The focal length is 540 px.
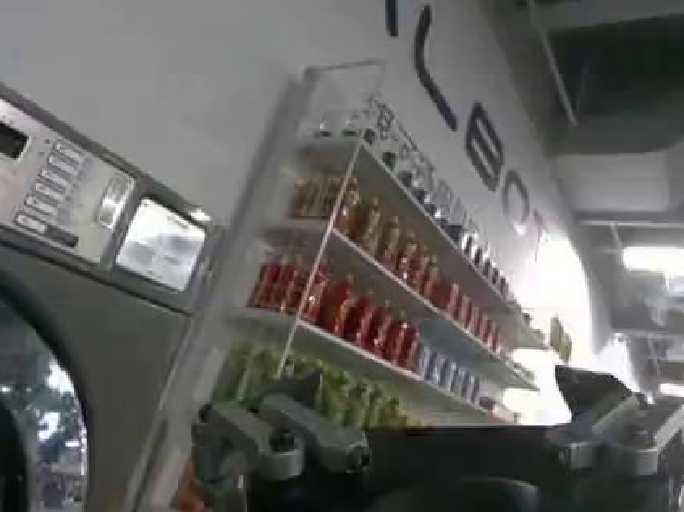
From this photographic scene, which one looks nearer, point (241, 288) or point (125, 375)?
point (125, 375)

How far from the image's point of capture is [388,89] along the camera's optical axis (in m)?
2.564

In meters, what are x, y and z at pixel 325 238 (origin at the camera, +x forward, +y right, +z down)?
(1.603, -0.042, -0.052)

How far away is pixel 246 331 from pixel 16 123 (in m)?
1.261

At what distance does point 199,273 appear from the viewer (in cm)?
71.4

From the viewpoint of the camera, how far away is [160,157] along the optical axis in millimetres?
1642

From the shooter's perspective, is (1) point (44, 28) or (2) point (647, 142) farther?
(2) point (647, 142)

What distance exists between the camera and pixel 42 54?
138.1 cm

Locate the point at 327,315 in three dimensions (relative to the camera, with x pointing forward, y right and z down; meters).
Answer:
(1.828, -0.043, 0.200)

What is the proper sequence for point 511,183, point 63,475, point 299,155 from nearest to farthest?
point 63,475, point 299,155, point 511,183

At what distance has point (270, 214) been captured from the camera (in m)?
1.858

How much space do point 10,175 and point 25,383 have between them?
0.634 ft

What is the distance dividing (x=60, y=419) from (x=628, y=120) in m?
4.854

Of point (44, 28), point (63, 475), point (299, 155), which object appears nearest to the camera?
point (63, 475)

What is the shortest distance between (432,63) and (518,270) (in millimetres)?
1950

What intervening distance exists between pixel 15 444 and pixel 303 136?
5.049ft

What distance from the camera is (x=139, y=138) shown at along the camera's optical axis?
5.213ft

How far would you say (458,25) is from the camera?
3.115 metres

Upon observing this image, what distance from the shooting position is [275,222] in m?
1.757

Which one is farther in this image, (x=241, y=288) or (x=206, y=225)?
(x=241, y=288)

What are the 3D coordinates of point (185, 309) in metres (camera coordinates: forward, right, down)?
(0.695, -0.191, 0.066)

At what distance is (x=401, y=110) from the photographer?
2.668m

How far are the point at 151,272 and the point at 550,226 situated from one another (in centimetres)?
466.9
